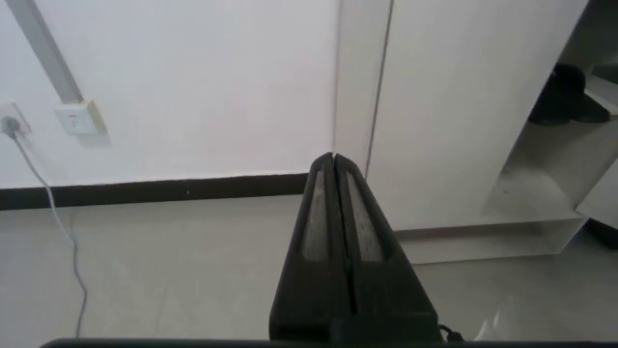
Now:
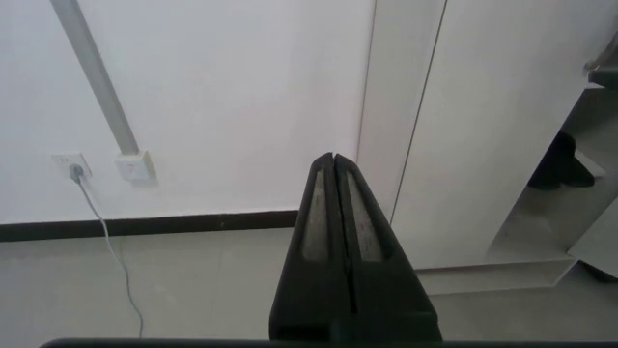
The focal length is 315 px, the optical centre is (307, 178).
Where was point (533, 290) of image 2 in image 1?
[537, 258]
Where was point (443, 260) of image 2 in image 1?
[433, 218]
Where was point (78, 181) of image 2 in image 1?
[14, 137]
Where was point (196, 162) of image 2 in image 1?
[150, 115]
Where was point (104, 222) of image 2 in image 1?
[50, 190]
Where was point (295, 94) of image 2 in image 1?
[259, 28]
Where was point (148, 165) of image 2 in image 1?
[94, 117]
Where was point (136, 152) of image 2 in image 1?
[79, 100]
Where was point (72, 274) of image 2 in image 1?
[11, 247]
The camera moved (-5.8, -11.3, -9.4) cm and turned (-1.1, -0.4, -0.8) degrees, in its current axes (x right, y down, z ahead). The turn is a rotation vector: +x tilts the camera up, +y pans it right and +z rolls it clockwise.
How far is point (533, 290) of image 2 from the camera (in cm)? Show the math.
Match in image 1: (537, 258)
Lens distortion: small
With the camera's turn undone = (537, 258) rotated by (1.1, 0.4, 0.8) degrees = (538, 255)
Parallax in y = 255 - 290 = -35 px
Pixels from centre = 255 - 178 = 77 px
Depth = (focal length * move down - pixels from centre * move ahead) / parallax = (315 * (-11.3) - 77 * (-9.4)) / (-35) = (-3559.5 - (-723.8)) / (-35) = -2835.7 / (-35) = 81.0 cm
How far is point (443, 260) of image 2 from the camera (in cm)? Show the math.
Match in image 1: (433, 218)
Lens distortion: small
With the camera's turn undone = (433, 218) rotated by (1.1, 0.4, 0.8) degrees = (435, 214)
Parallax in y = 214 - 260 = -46 px
Pixels from centre = 214 - 178 = 36 px
Depth = (focal length * move down - pixels from centre * move ahead) / parallax = (315 * (-11.3) - 36 * (-9.4)) / (-46) = (-3559.5 - (-338.4)) / (-46) = -3221.1 / (-46) = 70.0 cm
